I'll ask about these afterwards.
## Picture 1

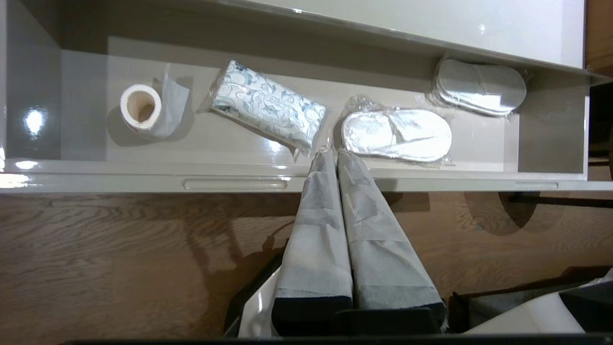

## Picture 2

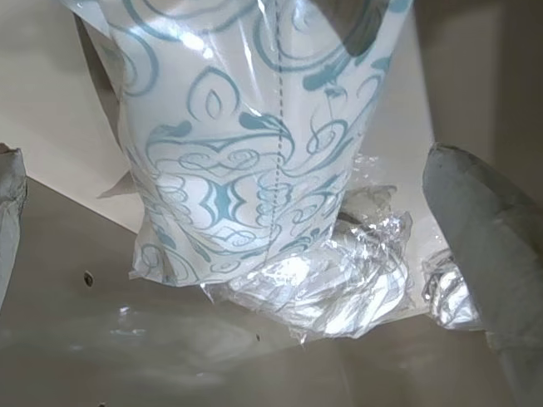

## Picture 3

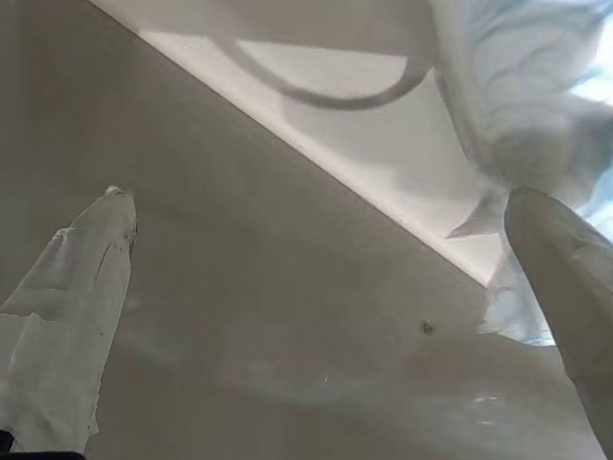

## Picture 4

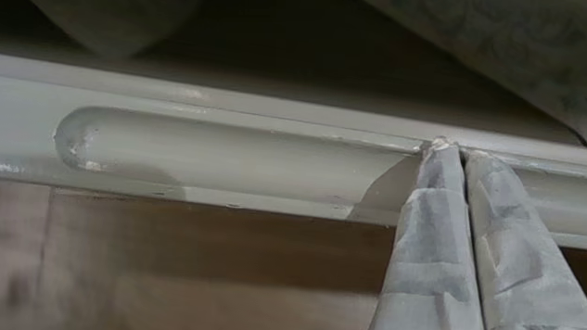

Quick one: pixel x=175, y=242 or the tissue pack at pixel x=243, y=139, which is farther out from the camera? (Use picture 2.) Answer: pixel x=175, y=242
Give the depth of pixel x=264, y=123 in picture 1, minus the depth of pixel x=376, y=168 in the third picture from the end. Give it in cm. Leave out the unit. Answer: 19.0
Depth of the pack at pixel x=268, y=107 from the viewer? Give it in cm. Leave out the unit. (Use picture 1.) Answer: 53.6
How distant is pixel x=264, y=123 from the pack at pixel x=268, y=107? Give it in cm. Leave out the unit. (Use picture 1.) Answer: 3.0
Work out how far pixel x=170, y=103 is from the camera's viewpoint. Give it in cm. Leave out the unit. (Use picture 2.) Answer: 13.8
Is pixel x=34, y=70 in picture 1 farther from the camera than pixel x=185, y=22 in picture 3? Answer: Yes.
